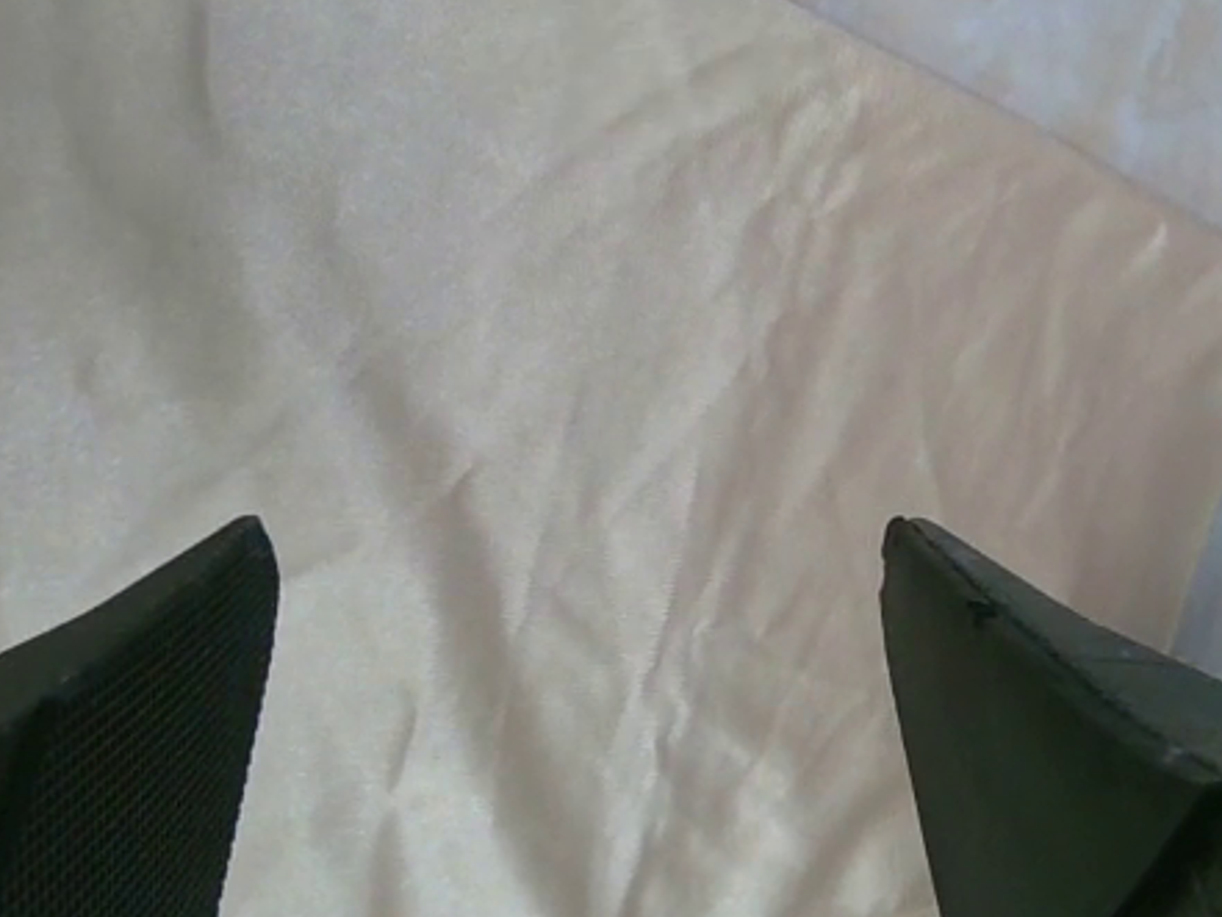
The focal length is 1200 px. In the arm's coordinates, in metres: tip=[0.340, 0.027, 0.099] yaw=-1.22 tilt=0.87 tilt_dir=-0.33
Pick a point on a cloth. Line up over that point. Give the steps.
Cloth: pixel (81, 162)
Going straight down, the gripper lands at: (305, 417)
Offset right in the image ≈ -0.035 m
Offset up in the image ≈ 0.046 m
Image right, in the arm's axes = (cos(yaw), sin(yaw)) = (cos(-1.22), sin(-1.22)) = (0.344, -0.939)
Image up, in the arm's axes = (-sin(yaw), cos(yaw)) = (0.939, 0.344)
Move = offset right · image right + offset up · image up = -0.035 · (0.344, -0.939) + 0.046 · (0.939, 0.344) = (0.031, 0.049) m
Target = tip + move = (0.340, 0.027) + (0.031, 0.049) = (0.371, 0.076) m
Distance to move = √(0.031² + 0.049²) = 0.058 m
Lined up to begin with (within 0.02 m)? 0.058 ≥ 0.02, so no
